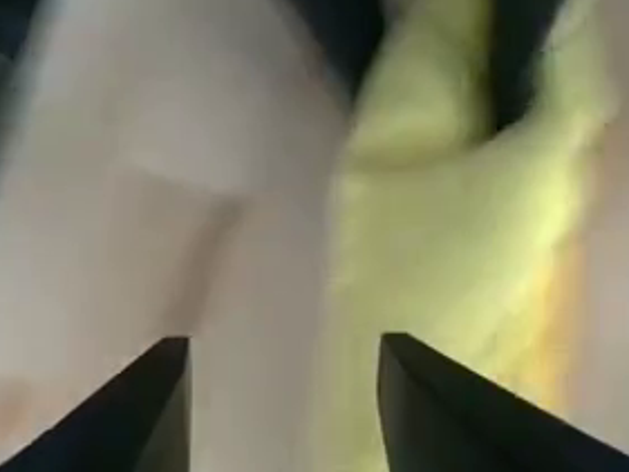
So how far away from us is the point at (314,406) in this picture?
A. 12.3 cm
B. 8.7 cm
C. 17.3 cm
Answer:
C
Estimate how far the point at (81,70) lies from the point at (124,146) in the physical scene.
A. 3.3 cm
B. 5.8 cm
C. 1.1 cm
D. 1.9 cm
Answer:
A
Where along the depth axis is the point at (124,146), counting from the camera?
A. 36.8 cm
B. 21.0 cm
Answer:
B
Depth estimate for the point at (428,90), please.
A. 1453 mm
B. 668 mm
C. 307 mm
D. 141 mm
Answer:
D
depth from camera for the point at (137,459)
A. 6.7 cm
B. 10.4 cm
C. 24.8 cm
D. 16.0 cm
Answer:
A
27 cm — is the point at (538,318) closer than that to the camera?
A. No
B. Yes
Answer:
B
